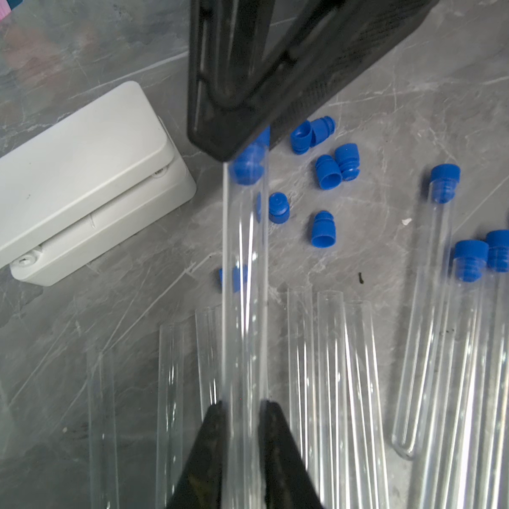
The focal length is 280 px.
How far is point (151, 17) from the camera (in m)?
0.290
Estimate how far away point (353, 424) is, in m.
0.158
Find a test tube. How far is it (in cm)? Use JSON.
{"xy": [445, 175], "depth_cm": 17.5}
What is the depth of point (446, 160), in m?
0.192
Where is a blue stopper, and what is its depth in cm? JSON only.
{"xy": [323, 232], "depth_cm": 17.8}
